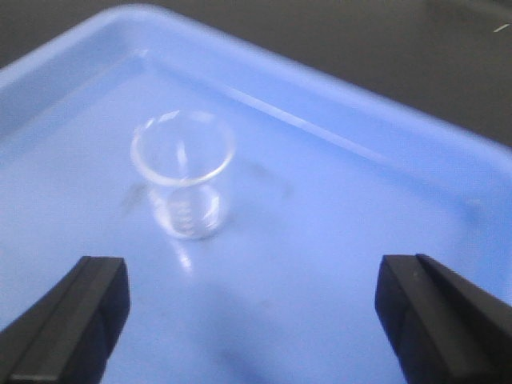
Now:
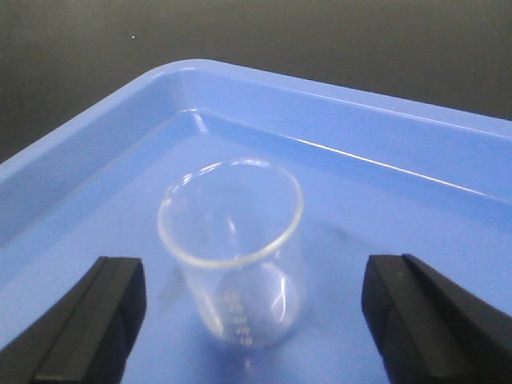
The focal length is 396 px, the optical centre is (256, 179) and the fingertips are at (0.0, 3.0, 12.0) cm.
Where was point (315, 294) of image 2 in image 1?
[238, 208]
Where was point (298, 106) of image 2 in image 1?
[233, 62]
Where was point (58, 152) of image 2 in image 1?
[25, 80]
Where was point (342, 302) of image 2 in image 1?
[256, 215]
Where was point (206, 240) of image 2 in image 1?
[164, 164]
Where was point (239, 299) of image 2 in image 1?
[186, 206]
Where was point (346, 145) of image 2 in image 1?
[269, 99]
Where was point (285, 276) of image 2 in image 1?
[218, 194]
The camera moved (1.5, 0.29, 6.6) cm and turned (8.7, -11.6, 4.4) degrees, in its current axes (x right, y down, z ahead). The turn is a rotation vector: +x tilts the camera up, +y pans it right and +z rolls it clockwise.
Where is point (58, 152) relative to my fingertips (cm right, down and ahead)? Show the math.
Same point in image 1: (25, 80)
Lens distortion: small
Without the rotation = (25, 80) rotated by (-8.7, 11.6, -4.4) degrees = (122, 161)
Parallax in x = 122 - 58 = 64 px
Pixels from centre = 122 - 256 = -134 px
Depth = (focal length × move right - pixels from centre × move ahead) / parallax = (396 × 1.5 - (-134) × 6.6) / 64 = (594 - (-884.4)) / 64 = 1478.4 / 64 = 23.1 cm
Right of the camera ≈ -11.4 cm
Down from the camera ≈ -1.6 cm
From the fingertips = (right, down, depth) - fingertips = (-11.4, -1.6, 23.1) - (0.0, 3.0, 12.0) = (-11.4, -4.6, 11.1) cm
Between the fingers? no
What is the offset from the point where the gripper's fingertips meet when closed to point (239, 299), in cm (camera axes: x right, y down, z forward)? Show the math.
Same point in image 1: (186, 206)
Lens distortion: small
Without the rotation = (186, 206) rotated by (-8.7, 11.6, -4.4) degrees = (271, 269)
Parallax in x = 271 - 239 = 32 px
Pixels from centre = 271 - 256 = 15 px
Depth = (focal length × move right - pixels from centre × move ahead) / parallax = (396 × 1.5 - 15 × 6.6) / 32 = (594 - 99) / 32 = 495 / 32 = 15.5 cm
Right of the camera = (x - centre x) × depth / focal length = (239 - 256) × 15.5 / 396 = -0.7 cm
Down from the camera = (y - centre y) × depth / focal length = (299 - 179) × 15.5 / 396 = 4.7 cm
From the fingertips = (right, down, depth) - fingertips = (-0.7, 4.7, 15.5) - (0.0, 3.0, 12.0) = (-0.7, 1.7, 3.5) cm
Between the fingers? no
